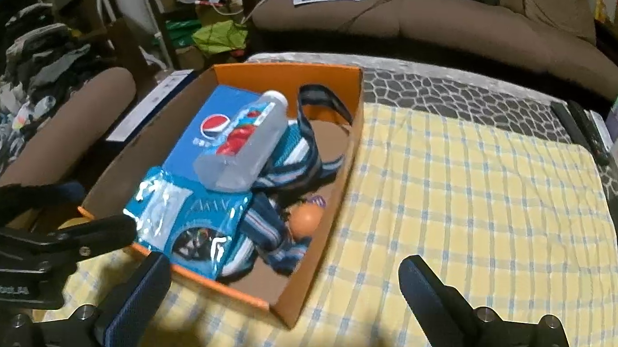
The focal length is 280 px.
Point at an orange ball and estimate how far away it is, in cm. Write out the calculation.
Pixel: (305, 217)
Edges: (296, 240), (310, 203)
Span in the image = √((310 − 296)² + (240 − 203)²) = 40 px
Real span ≈ 3.7 cm
Depth = focal length × real span / span in the image = 280 × 3.7 / 40 = 25.9 cm
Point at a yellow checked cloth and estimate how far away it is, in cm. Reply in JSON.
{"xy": [507, 217], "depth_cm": 24.6}
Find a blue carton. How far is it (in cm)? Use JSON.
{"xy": [225, 100], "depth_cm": 38.3}
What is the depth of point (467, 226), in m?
0.254
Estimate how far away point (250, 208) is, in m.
0.262
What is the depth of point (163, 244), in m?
0.273
